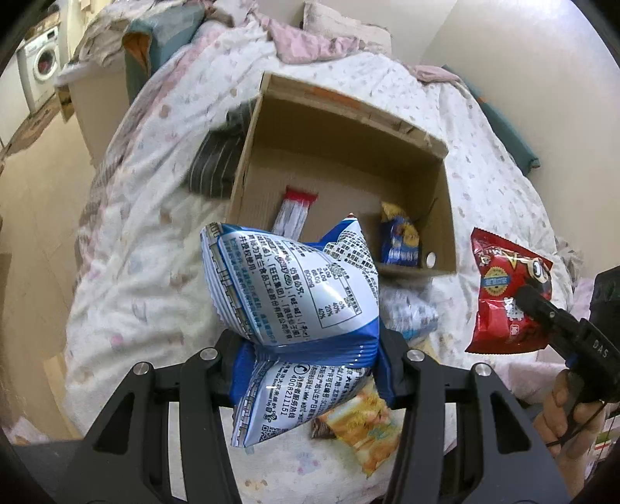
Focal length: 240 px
What's the depth of the spot at pixel (430, 214) in this frame?
Answer: Around 33.1 cm.
how much further back is the spot at pixel (310, 160) compared to the spot at pixel (217, 141)
Answer: Around 5.6 cm.
What is the distance between the camera and the spot at pixel (343, 421)?
Answer: Around 18.9 cm.
So how far away from us is the spot at pixel (304, 411) in this picture?
Answer: Around 7.3 cm.
